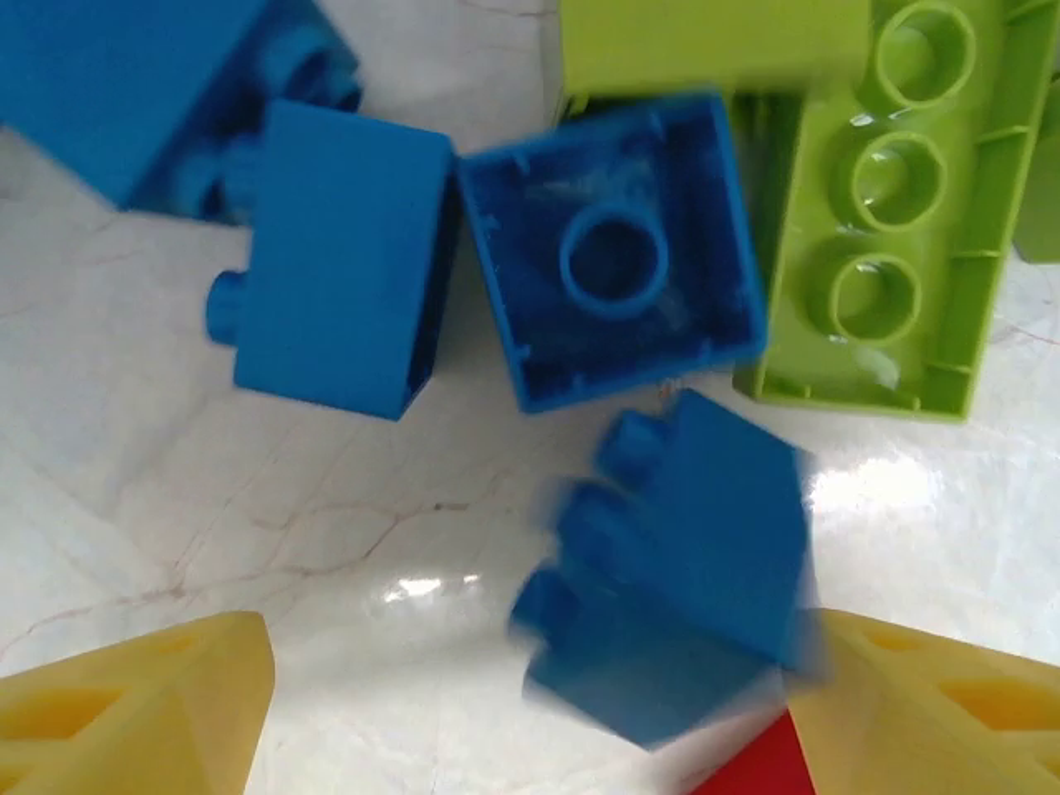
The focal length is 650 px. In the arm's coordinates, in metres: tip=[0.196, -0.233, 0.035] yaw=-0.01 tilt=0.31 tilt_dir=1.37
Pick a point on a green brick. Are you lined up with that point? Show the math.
Green brick: at (870, 249)
Where the gripper would land: (518, 591)
Error right in the picture ≈ 0.050 m
Error up in the picture ≈ 0.056 m
Picture right, in the arm's axes = (cos(yaw), sin(yaw)) = (cos(-0.01), sin(-0.01)) = (1.000, -0.010)
Picture up, in the arm's axes = (-sin(yaw), cos(yaw)) = (0.010, 1.000)
Move = error right × picture right + error up × picture up = 0.050 × (1.000, -0.010) + 0.056 × (0.010, 1.000) = (0.051, 0.056) m
New position = tip + move = (0.196, -0.233) + (0.051, 0.056) = (0.247, -0.177) m
Length of the move = √(0.051² + 0.056²) = 0.076 m
Lined up (within 0.02 m)? 0.076 ≥ 0.02, so no
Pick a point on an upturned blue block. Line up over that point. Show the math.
Upturned blue block: at (613, 265)
Where the gripper would land: (518, 591)
Error right in the picture ≈ 0.011 m
Error up in the picture ≈ 0.052 m
Picture right, in the arm's axes = (cos(yaw), sin(yaw)) = (cos(-0.01), sin(-0.01)) = (1.000, -0.010)
Picture up, in the arm's axes = (-sin(yaw), cos(yaw)) = (0.010, 1.000)
Move = error right × picture right + error up × picture up = 0.011 × (1.000, -0.010) + 0.052 × (0.010, 1.000) = (0.012, 0.052) m
New position = tip + move = (0.196, -0.233) + (0.012, 0.052) = (0.208, -0.181) m
Length of the move = √(0.012² + 0.052²) = 0.053 m
Lined up before the move (within 0.02 m)? 0.053 ≥ 0.02, so no
